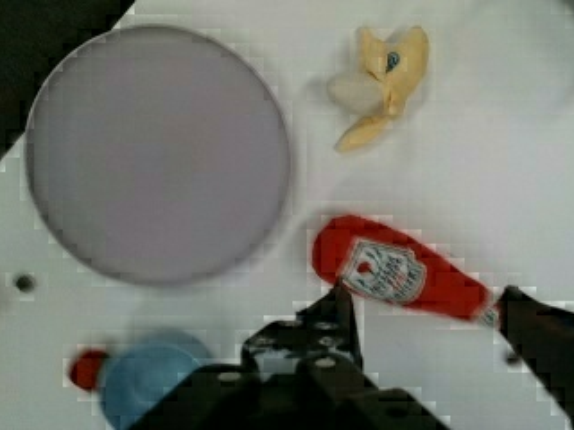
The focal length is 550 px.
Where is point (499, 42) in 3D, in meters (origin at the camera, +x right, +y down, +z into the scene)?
(0.210, -0.171, 0.535)

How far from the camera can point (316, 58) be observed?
544 millimetres

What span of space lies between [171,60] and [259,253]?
20.0cm

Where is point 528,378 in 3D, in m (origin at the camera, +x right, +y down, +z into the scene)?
(0.232, 0.158, 0.522)

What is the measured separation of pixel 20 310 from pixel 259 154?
27.7cm

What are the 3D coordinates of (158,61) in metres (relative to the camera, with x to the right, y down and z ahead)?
(-0.118, -0.142, 0.520)

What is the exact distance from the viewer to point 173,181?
0.544 meters

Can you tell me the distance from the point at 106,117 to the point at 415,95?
0.295 meters

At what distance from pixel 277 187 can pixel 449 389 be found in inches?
10.12

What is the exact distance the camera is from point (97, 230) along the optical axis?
546 millimetres

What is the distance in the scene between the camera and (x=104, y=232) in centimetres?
54.7

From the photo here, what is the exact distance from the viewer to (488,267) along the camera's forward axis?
0.530 m

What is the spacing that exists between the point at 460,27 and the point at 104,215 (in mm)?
393

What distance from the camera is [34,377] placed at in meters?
0.556

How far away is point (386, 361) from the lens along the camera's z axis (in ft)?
1.747

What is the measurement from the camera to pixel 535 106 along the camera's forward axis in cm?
53.0

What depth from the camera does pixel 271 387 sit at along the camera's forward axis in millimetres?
110

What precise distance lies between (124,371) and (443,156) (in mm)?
365
